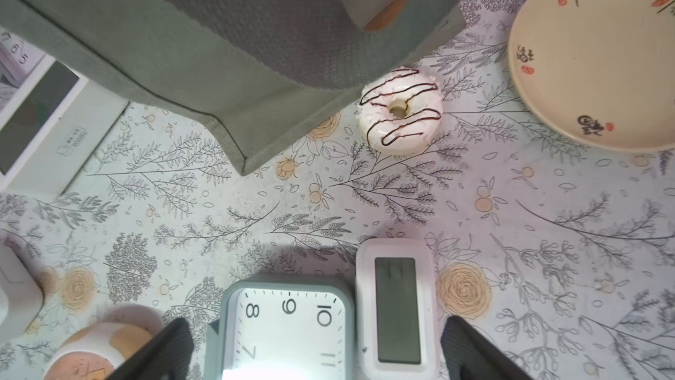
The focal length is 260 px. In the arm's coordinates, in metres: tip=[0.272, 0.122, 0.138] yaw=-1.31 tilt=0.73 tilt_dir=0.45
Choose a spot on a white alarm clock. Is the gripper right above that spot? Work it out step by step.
White alarm clock: pixel (31, 152)
Where the gripper would land: (341, 296)
Gap right in the picture ≈ -0.285 m
Gap up in the picture ≈ 0.111 m
Picture right, in the arm's axes = (cos(yaw), sin(yaw)) = (cos(-1.31), sin(-1.31)) = (0.258, -0.966)
Picture up, in the arm's axes = (-sin(yaw), cos(yaw)) = (0.966, 0.258)
Move = gap right * picture right + gap up * picture up = -0.285 * (0.258, -0.966) + 0.111 * (0.966, 0.258) = (0.034, 0.304) m
Target = tip + move = (0.272, 0.122) + (0.034, 0.304) = (0.306, 0.426) m
Distance to move = sqrt(0.034^2 + 0.304^2) = 0.306 m
Lined up (within 0.02 m)? 0.306 >= 0.02, so no
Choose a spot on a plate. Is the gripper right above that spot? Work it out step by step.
Plate: pixel (602, 37)
Where the gripper would land: (341, 296)
Gap right in the picture ≈ 0.219 m
Gap up in the picture ≈ 0.193 m
Picture right, in the arm's axes = (cos(yaw), sin(yaw)) = (cos(-1.31), sin(-1.31)) = (0.258, -0.966)
Picture up, in the arm's axes = (-sin(yaw), cos(yaw)) = (0.966, 0.258)
Move = gap right * picture right + gap up * picture up = 0.219 * (0.258, -0.966) + 0.193 * (0.966, 0.258) = (0.243, -0.162) m
Target = tip + move = (0.272, 0.122) + (0.243, -0.162) = (0.515, -0.040) m
Distance to move = sqrt(0.243^2 + (-0.162)^2) = 0.292 m
Lined up (within 0.02 m)? 0.292 >= 0.02, so no
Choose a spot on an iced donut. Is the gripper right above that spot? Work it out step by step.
Iced donut: pixel (400, 108)
Where the gripper would land: (341, 296)
Gap right in the picture ≈ 0.050 m
Gap up in the picture ≈ 0.134 m
Picture right, in the arm's axes = (cos(yaw), sin(yaw)) = (cos(-1.31), sin(-1.31)) = (0.258, -0.966)
Picture up, in the arm's axes = (-sin(yaw), cos(yaw)) = (0.966, 0.258)
Move = gap right * picture right + gap up * picture up = 0.050 * (0.258, -0.966) + 0.134 * (0.966, 0.258) = (0.142, -0.014) m
Target = tip + move = (0.272, 0.122) + (0.142, -0.014) = (0.414, 0.108) m
Distance to move = sqrt(0.142^2 + (-0.014)^2) = 0.143 m
Lined up (within 0.02 m)? 0.143 >= 0.02, so no
